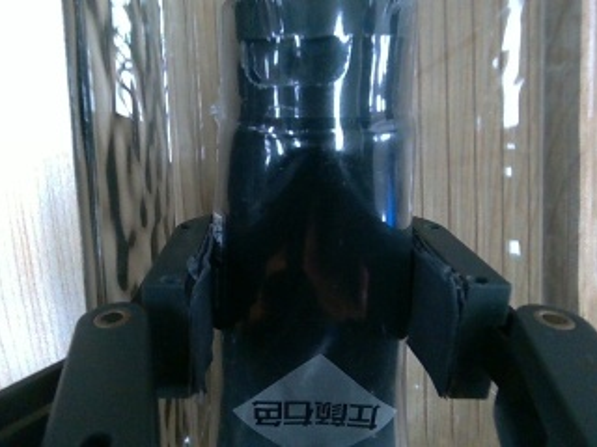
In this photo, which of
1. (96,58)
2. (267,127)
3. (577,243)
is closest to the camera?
(267,127)

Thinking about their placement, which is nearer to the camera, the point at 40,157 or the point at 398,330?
the point at 398,330

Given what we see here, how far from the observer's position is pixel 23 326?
13.8 cm

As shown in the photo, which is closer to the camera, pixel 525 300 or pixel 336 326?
pixel 336 326

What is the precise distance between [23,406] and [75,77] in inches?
4.42

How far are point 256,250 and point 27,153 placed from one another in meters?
0.10

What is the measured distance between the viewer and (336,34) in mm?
76

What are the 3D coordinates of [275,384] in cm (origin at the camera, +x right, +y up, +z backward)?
(-0.5, -3.4, -8.4)

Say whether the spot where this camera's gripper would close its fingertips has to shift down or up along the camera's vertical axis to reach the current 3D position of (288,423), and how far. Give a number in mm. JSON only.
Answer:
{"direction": "down", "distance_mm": 34}

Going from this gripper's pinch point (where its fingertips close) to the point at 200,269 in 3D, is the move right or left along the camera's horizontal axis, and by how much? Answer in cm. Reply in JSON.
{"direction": "left", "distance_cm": 2.1}

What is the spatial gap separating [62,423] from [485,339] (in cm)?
6.9

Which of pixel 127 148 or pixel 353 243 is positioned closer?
pixel 353 243

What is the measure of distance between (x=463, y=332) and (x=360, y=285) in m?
0.02

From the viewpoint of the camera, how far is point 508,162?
0.15 meters

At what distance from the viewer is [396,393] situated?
0.292 ft

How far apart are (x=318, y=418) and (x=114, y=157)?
10.7 centimetres

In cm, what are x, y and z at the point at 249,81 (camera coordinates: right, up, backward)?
(-1.0, 2.8, -8.0)

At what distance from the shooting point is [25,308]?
0.14m

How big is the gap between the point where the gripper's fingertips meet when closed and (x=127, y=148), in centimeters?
7.4

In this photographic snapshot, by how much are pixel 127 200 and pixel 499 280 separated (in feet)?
0.38

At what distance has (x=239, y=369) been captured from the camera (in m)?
0.09

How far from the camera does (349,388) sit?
0.08 metres

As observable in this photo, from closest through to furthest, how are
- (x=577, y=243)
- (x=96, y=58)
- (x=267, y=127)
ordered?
(x=267, y=127) < (x=96, y=58) < (x=577, y=243)

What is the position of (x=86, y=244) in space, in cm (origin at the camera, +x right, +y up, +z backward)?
(-7.5, -0.8, -13.8)

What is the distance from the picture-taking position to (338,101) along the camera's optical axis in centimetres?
7.8

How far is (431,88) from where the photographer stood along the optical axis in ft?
0.48

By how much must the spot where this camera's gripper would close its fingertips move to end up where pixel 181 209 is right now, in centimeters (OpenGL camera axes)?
(-4.2, 1.3, -2.7)
